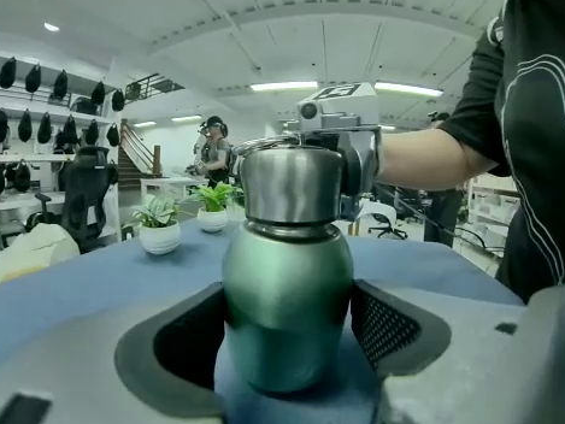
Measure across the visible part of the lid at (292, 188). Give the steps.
True span ~ 3.5 cm
Endpoints: (292, 147), (292, 225)
Apparent span = 225 - 147 = 78 px
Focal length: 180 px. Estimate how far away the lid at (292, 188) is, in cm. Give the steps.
Distance from the camera = focal length * true span / apparent span = 180 * 3.5 / 78 = 8.1 cm
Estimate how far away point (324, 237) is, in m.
0.08
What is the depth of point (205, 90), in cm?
358.7
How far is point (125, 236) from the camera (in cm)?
73.3
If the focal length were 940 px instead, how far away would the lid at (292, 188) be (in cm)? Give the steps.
Distance from the camera = focal length * true span / apparent span = 940 * 3.5 / 78 = 42.2 cm
